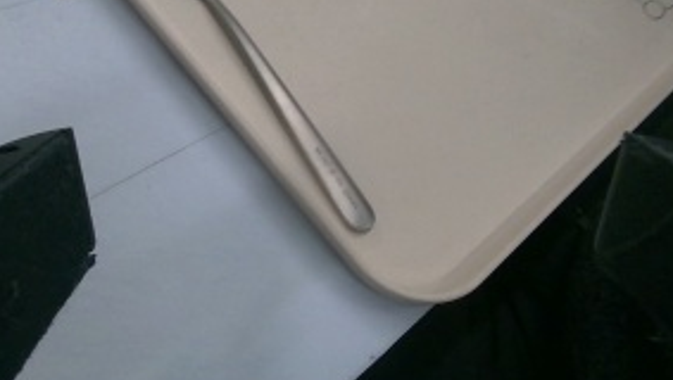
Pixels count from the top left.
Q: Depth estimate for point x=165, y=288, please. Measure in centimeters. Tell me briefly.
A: Point x=165, y=288 lies at roughly 17.2 cm from the camera.
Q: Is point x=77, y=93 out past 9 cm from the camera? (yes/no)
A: Yes.
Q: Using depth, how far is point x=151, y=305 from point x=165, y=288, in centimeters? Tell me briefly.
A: The straight-line distance between point x=151, y=305 and point x=165, y=288 is 0.7 cm.
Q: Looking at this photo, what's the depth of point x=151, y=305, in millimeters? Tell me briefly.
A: Point x=151, y=305 sits 168 mm from the camera.
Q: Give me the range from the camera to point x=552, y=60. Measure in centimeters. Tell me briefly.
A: From the lens, point x=552, y=60 is about 28.8 cm away.
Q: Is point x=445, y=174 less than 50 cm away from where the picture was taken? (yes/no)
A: Yes.
